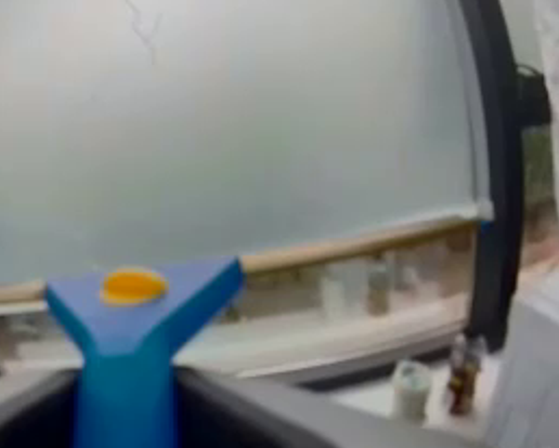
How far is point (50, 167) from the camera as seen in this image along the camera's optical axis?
2.268 ft

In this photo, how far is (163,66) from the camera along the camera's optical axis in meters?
0.70

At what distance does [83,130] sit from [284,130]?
0.51 metres

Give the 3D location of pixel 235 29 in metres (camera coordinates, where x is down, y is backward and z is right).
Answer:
(-0.463, -0.725, -0.073)

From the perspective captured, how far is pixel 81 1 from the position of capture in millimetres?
612

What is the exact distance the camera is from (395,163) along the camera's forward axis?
894 mm

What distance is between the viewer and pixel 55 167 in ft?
2.28

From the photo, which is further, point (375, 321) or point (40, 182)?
point (375, 321)

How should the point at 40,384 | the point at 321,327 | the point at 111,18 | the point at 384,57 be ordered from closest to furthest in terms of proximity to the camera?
1. the point at 40,384
2. the point at 111,18
3. the point at 384,57
4. the point at 321,327

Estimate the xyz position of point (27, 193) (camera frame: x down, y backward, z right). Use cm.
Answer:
(-8.4, -69.0, -66.3)

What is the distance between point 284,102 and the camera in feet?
2.60

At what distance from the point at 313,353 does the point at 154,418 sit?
1.07 metres

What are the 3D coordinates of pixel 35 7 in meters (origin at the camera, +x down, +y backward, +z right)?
(-0.590, -0.581, -0.569)

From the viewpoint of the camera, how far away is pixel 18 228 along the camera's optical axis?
706 mm

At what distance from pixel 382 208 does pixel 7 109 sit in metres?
1.04

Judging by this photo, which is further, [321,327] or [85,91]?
[321,327]

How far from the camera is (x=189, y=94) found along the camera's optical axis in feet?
2.42

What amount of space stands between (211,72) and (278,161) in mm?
269

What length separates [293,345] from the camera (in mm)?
1141

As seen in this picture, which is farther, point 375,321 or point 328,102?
point 375,321

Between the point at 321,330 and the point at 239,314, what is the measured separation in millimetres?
320

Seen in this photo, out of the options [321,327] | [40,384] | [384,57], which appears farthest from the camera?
[321,327]

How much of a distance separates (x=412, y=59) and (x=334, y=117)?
0.881 feet
